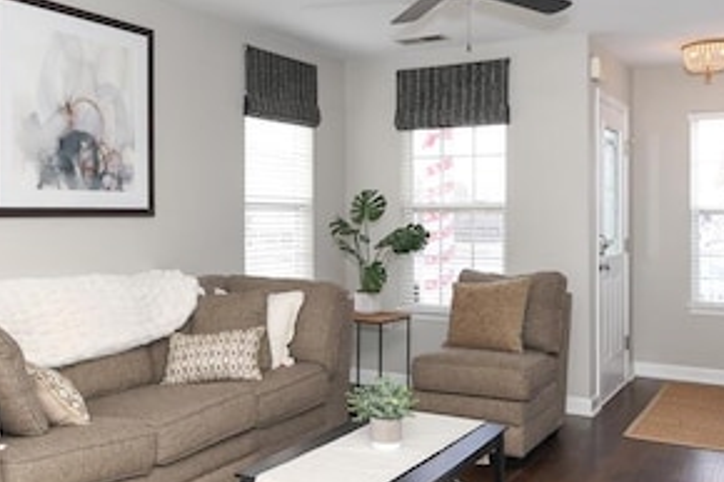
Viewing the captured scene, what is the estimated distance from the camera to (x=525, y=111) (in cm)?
597

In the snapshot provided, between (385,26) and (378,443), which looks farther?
(385,26)

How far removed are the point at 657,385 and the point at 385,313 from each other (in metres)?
2.37

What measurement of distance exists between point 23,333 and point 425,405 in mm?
2359

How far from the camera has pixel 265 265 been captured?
5.76 m

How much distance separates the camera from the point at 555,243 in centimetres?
590

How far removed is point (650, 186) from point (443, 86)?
6.84 feet

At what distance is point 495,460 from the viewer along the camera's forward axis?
11.4 feet

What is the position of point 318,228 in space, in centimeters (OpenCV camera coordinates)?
(-34, -9, 628)

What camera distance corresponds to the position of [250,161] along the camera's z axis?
559cm

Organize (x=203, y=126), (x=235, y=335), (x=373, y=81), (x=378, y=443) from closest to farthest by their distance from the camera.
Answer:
(x=378, y=443)
(x=235, y=335)
(x=203, y=126)
(x=373, y=81)

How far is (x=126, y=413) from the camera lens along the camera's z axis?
3427 millimetres

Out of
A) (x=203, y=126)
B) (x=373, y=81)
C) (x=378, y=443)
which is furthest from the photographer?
(x=373, y=81)

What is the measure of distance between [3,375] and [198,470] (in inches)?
37.9

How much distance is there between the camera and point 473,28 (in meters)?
5.65

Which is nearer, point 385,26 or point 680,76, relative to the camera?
point 385,26

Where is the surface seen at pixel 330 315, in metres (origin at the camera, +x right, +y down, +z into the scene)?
(-0.18, 0.41, 4.55)

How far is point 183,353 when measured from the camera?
4.11 m

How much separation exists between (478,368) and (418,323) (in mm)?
1722

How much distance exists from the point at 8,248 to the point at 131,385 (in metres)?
0.88

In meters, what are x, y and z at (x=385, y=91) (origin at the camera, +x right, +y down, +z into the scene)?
(0.17, -1.16, 6.50)

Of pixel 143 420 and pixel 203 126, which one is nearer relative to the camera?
pixel 143 420

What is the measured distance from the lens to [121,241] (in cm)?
443
